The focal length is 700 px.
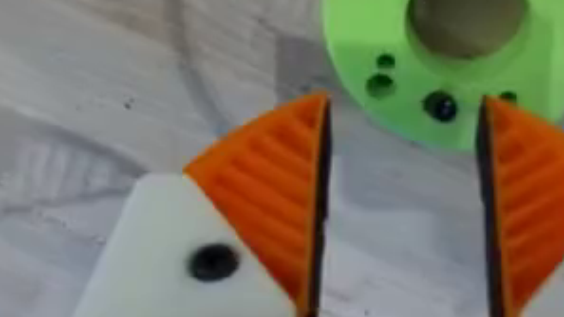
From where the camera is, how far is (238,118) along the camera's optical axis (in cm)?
25.6

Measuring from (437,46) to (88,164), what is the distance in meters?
0.141

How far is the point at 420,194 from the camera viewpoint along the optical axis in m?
0.255

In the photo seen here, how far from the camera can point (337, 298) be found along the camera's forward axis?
0.941 feet

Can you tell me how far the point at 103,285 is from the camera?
0.493 ft

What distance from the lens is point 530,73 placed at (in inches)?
8.05

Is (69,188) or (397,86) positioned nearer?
(397,86)

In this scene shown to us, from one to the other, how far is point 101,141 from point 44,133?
0.022 m

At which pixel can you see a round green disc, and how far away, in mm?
(470, 0), 214 mm

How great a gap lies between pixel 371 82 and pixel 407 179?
49 millimetres

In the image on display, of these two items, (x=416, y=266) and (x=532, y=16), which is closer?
(x=532, y=16)

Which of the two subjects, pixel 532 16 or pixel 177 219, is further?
pixel 532 16

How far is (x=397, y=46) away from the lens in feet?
0.687

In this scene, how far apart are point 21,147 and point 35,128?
1.1cm

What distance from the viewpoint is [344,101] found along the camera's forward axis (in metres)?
0.244

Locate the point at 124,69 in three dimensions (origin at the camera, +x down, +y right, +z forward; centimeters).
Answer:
(-3.2, -5.5, 25.6)

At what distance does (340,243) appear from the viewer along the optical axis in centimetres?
27.3

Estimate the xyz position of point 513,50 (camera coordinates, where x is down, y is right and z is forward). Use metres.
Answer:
(-0.034, 0.073, 0.209)
